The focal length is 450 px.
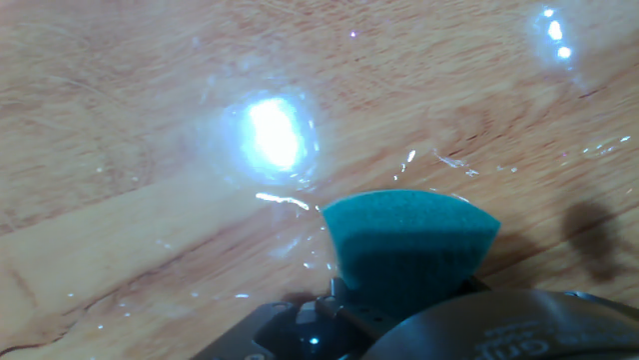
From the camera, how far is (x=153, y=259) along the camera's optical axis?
21.7 centimetres

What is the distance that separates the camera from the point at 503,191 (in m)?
0.22

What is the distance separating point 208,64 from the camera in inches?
8.67

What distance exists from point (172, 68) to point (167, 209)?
6.8 centimetres

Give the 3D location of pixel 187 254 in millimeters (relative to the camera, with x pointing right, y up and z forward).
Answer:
(-67, -35, 218)

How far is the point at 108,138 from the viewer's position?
218 mm

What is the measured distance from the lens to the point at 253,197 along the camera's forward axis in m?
0.22

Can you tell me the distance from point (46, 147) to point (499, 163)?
0.22 metres

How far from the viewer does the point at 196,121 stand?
0.22 m

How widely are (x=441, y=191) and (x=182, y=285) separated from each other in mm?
134

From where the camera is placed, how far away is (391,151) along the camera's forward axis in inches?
8.76

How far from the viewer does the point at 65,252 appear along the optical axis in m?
0.22

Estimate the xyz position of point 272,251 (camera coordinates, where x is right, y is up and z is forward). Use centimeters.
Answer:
(-2.6, -3.4, 21.9)

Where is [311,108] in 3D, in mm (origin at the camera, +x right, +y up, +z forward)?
(-7, 36, 221)

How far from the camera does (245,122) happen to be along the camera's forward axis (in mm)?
220

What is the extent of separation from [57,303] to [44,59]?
0.382ft

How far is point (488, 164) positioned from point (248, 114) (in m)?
0.12

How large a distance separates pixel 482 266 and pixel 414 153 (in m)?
0.07
